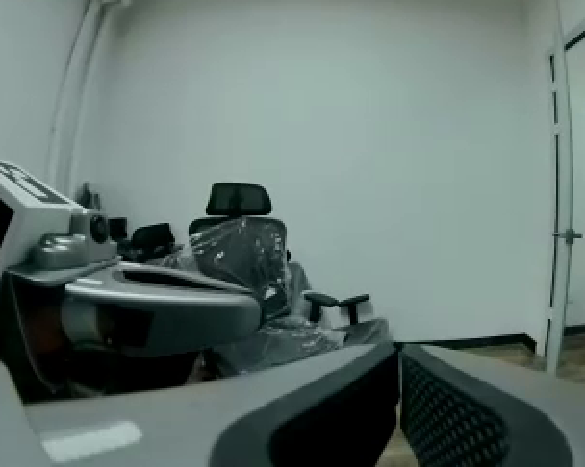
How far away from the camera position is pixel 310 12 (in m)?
1.919

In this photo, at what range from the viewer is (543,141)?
142.0cm

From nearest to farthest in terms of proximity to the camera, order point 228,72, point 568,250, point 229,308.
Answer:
point 229,308 < point 568,250 < point 228,72

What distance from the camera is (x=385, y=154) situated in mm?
1856

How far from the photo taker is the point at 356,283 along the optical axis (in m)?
1.987

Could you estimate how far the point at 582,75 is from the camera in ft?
3.233

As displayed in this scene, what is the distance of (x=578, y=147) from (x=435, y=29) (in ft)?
4.454

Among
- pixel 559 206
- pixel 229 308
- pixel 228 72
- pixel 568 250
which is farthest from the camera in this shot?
pixel 228 72

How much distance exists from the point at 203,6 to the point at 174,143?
117.1 centimetres

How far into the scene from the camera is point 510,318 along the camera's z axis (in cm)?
170.1

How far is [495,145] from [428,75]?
2.336ft

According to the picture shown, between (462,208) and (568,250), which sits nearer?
(568,250)

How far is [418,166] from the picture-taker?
1.800 m

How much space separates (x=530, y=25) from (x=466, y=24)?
21.37 inches

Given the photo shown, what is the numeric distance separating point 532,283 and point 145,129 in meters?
3.230

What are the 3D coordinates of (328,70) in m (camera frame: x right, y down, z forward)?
(0.192, -1.166, 1.920)

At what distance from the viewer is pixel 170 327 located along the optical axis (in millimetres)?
149

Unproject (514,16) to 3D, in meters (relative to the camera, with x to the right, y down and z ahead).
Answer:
(1.614, -1.775, 1.467)

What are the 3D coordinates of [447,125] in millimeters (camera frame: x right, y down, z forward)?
(1029, -757, 1717)

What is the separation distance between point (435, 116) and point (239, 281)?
162.0cm

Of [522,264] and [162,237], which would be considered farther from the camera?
[162,237]

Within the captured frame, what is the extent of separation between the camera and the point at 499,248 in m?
1.686

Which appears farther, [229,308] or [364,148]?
[364,148]
